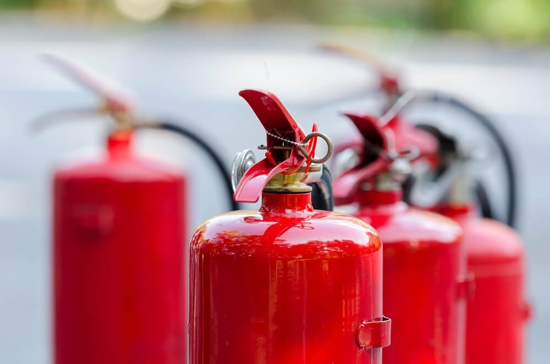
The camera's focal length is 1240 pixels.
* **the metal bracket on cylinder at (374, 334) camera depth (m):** 0.9
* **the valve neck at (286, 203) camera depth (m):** 0.9
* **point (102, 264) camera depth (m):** 1.4
